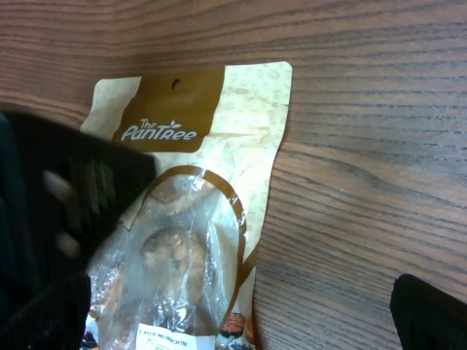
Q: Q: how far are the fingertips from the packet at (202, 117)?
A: 12.5 centimeters.
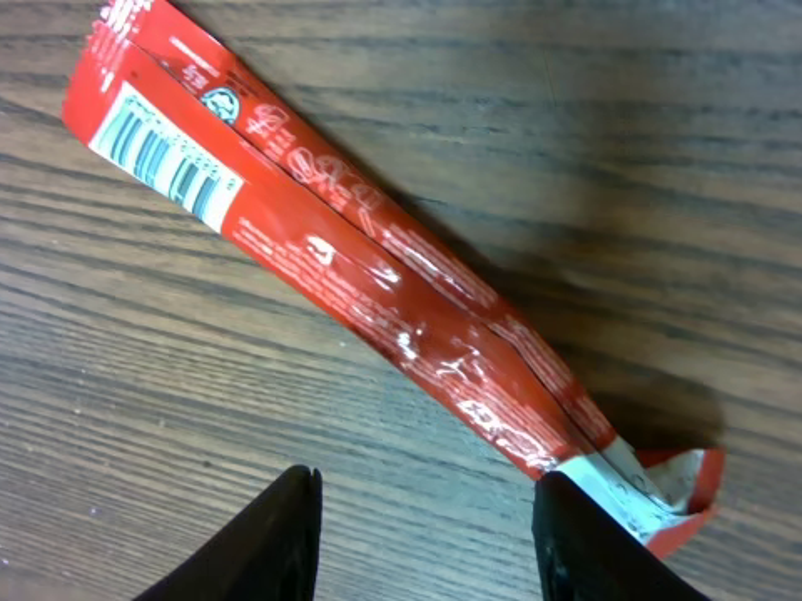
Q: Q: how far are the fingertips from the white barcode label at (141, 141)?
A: 8.7 centimeters.
